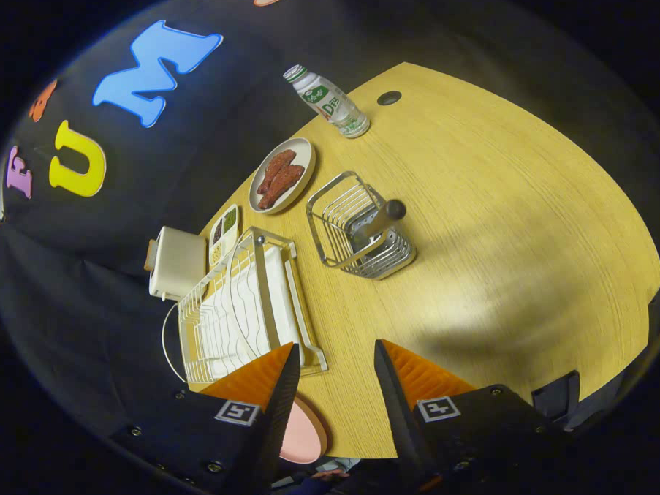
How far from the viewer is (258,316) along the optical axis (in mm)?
409

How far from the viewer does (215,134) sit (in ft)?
1.709

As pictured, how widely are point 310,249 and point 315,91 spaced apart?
0.963 feet

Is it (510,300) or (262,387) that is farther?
(510,300)

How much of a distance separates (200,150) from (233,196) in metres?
0.203

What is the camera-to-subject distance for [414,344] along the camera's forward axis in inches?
8.86

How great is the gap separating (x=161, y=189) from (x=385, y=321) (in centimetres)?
75.7

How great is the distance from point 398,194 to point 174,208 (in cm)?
72.9

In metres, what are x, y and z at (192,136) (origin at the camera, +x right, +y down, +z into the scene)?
(-0.372, -0.343, 0.501)

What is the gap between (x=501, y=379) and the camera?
0.150 meters

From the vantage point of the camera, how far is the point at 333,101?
0.319 m

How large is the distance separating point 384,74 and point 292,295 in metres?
0.615

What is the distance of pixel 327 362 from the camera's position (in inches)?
11.38

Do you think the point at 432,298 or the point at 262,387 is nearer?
the point at 262,387

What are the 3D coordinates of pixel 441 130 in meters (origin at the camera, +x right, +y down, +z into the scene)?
(0.162, -0.200, 0.287)

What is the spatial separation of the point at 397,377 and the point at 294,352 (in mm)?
65

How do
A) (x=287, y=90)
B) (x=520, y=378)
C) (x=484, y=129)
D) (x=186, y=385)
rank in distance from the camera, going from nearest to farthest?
(x=520, y=378) → (x=484, y=129) → (x=287, y=90) → (x=186, y=385)

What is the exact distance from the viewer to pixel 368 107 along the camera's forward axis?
0.415 meters

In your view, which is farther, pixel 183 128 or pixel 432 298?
pixel 183 128

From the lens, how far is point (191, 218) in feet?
2.426

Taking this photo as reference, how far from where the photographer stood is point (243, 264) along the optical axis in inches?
19.43

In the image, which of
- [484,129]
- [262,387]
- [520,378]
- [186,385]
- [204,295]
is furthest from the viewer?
[186,385]

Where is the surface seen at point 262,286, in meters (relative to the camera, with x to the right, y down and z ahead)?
(-0.085, 0.057, 0.291)
